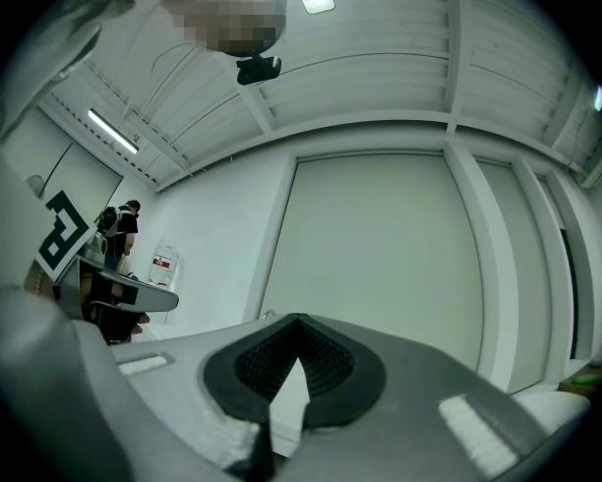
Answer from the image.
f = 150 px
For point (215,168) versus point (318,157), the deeper object is point (215,168).
Looking at point (235,306) and point (320,171), the one further back is point (320,171).
Measured in 3D, the distance from point (235,306) to point (199,243) is 0.9 metres.
Looking through the camera, point (167,276) is about 1.2 metres away.
The camera sees point (190,245) at a depth of 1.4 metres.
Seen from the camera, point (199,243) lies at a depth of 1.4 metres.
